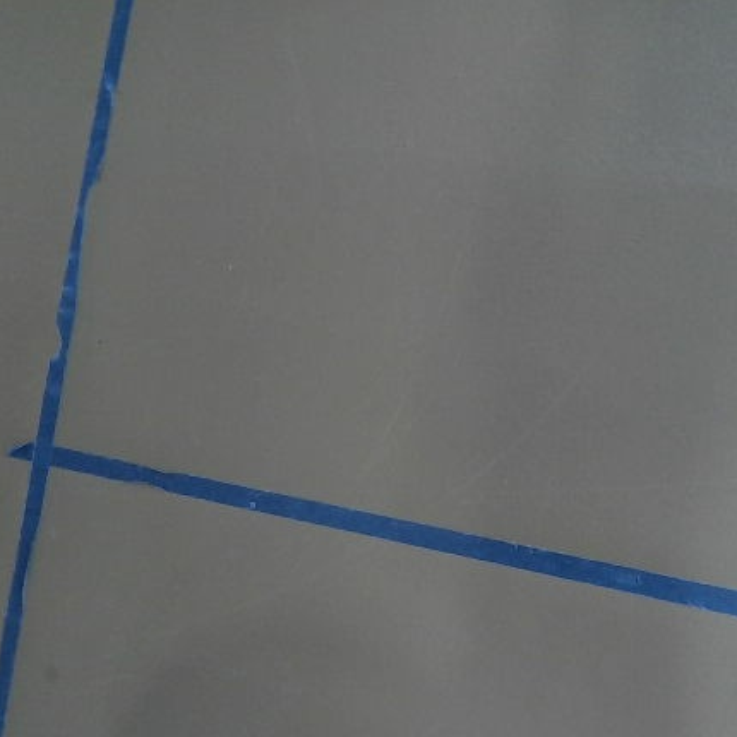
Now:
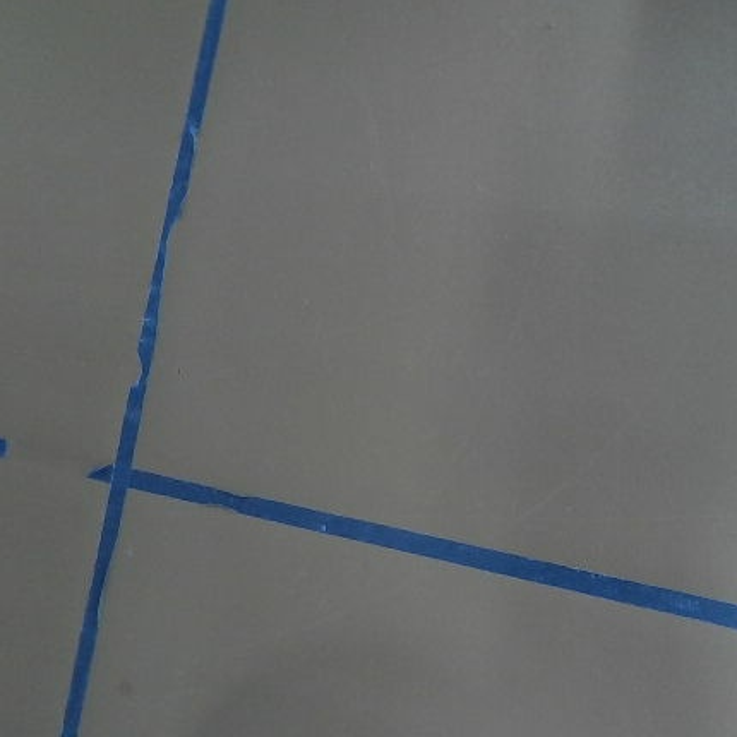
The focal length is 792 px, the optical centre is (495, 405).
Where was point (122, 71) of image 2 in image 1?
[35, 24]
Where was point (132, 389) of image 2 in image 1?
[52, 363]
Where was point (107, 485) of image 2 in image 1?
[28, 464]
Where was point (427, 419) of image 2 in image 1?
[358, 389]
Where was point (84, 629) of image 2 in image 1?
[9, 614]
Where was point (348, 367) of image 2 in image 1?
[275, 336]
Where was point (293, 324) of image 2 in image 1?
[218, 291]
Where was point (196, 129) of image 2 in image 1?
[113, 85]
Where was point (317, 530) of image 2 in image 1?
[246, 507]
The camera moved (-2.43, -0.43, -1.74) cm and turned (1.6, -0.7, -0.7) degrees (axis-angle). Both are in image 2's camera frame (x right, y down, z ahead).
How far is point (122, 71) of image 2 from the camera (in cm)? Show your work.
Same point in image 1: (35, 24)
Lens distortion: small
Without the rotation = (35, 24) rotated by (-1.6, 0.7, 0.7) degrees = (58, 48)
Parallax in x = 58 - 122 = -64 px
Pixels from centre = 58 - 495 = -437 px
Depth = (focal length * move right - pixels from centre * move ahead) / parallax = (792 * (-2.43) - (-437) * (-1.74)) / (-64) = (-1924.56 - 760.38) / (-64) = -2684.94 / (-64) = 42.0 cm
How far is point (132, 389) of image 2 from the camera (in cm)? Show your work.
Same point in image 1: (52, 363)
Lens distortion: small
Without the rotation = (52, 363) rotated by (-1.6, 0.7, 0.7) degrees = (66, 380)
Parallax in x = 66 - 132 = -66 px
Pixels from centre = 66 - 495 = -429 px
Depth = (focal length * move right - pixels from centre * move ahead) / parallax = (792 * (-2.43) - (-429) * (-1.74)) / (-66) = (-1924.56 - 746.46) / (-66) = -2671.02 / (-66) = 40.5 cm
